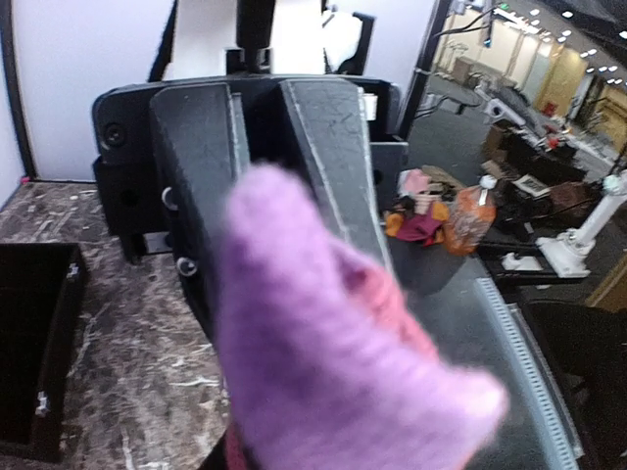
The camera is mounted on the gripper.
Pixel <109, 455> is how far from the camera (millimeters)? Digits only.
322
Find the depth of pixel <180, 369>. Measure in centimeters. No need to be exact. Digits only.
45
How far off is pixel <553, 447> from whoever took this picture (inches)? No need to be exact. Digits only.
16
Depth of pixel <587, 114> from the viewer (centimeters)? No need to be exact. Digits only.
360
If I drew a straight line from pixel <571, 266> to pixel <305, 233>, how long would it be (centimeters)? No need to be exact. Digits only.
105
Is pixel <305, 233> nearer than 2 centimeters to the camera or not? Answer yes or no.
No
